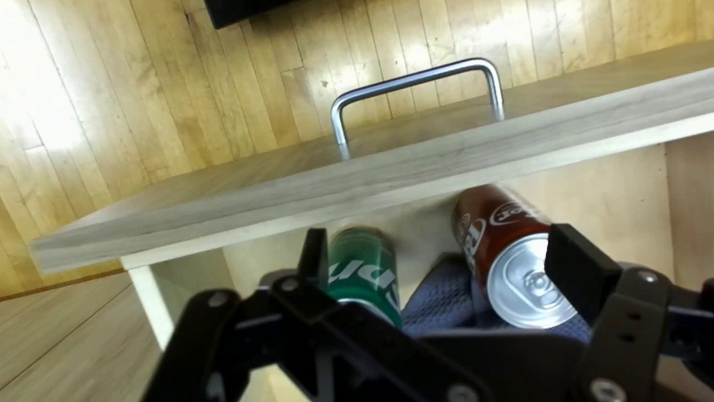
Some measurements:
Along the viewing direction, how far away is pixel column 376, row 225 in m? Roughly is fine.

0.32

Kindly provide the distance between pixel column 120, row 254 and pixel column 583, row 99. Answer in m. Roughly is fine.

0.25

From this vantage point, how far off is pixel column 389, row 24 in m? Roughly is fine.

0.91

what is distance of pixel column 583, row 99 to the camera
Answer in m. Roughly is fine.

0.20

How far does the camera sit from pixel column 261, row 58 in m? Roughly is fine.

0.96

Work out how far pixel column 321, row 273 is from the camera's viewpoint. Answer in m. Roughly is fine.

0.13

